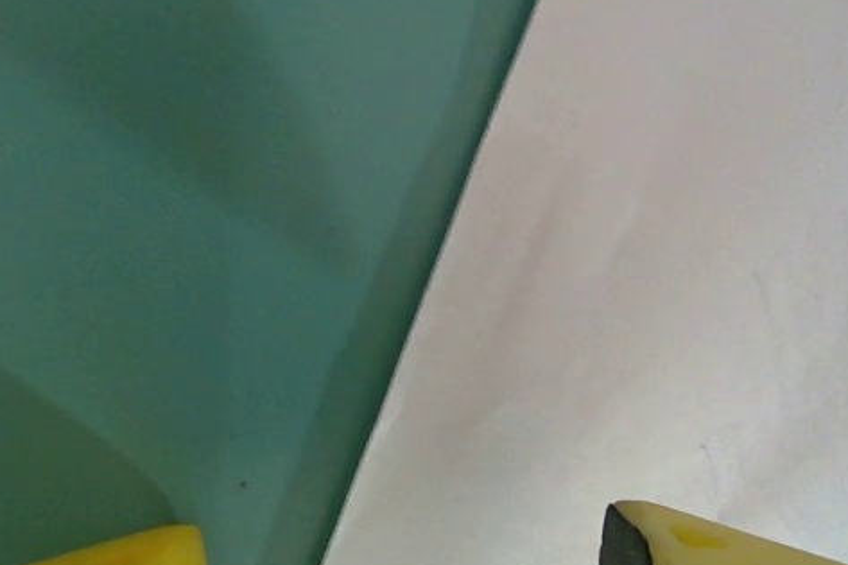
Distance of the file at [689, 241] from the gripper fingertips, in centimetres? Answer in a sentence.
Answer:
The distance separating the file at [689, 241] from the fingertips is 6.1 cm.
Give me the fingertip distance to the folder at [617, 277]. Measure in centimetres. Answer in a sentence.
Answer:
The folder at [617, 277] is located 4.9 cm from the end effector's fingertips.
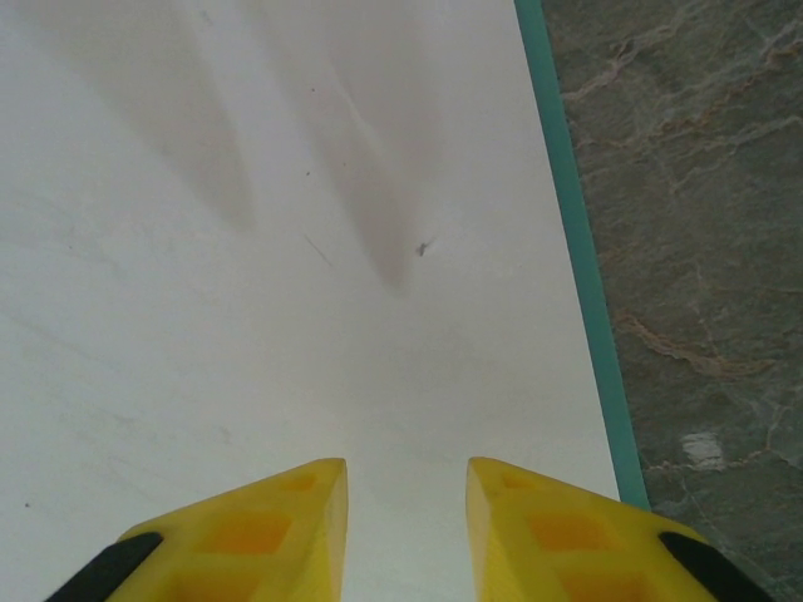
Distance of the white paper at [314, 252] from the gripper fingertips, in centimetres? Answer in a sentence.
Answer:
The distance separating the white paper at [314, 252] from the fingertips is 5.0 cm.
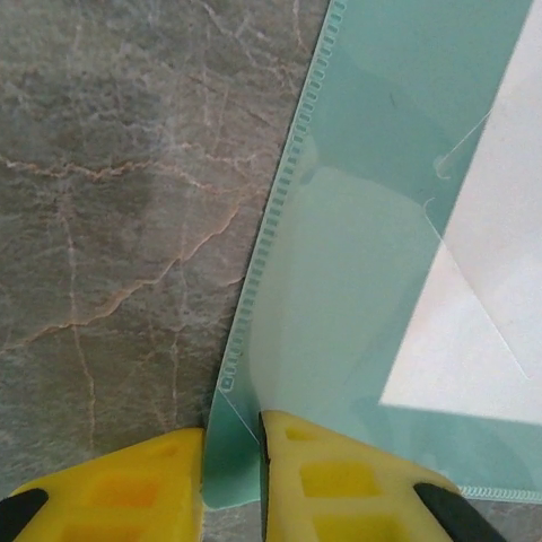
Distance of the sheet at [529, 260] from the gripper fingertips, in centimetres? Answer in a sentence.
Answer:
The distance separating the sheet at [529, 260] from the fingertips is 8.3 cm.
